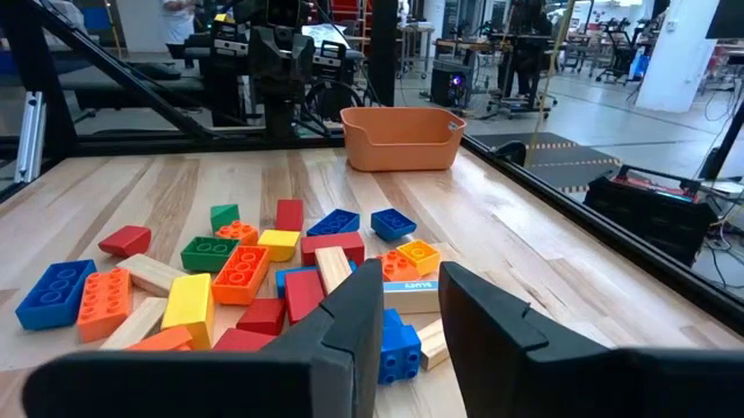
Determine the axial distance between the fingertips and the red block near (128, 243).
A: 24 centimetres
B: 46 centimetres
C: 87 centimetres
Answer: A
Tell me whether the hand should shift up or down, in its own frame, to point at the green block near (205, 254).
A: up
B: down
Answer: B
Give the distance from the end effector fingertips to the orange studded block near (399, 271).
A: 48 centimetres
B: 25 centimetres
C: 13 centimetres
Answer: B
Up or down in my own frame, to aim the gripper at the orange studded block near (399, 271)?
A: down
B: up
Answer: A
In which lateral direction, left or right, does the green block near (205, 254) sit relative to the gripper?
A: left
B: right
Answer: A
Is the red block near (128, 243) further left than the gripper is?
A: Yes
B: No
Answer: A
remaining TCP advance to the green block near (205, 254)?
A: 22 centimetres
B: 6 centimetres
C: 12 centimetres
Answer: A
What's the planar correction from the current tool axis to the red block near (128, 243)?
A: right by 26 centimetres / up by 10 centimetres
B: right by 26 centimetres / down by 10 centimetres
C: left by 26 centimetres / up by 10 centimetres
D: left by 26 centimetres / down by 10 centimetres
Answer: D
